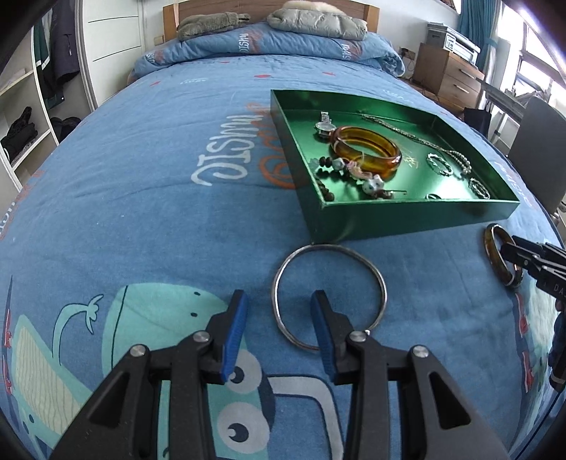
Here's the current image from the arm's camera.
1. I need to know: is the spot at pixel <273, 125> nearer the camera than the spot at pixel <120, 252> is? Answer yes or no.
No.
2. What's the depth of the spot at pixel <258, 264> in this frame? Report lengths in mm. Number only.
131
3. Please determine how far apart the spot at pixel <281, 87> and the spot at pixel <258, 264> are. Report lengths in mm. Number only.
382
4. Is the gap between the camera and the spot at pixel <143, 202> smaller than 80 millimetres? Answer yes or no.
No.
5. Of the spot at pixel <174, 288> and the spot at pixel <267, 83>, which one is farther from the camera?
spot at pixel <267, 83>
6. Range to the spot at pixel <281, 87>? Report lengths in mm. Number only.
352
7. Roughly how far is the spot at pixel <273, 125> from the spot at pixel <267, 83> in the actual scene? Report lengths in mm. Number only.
241
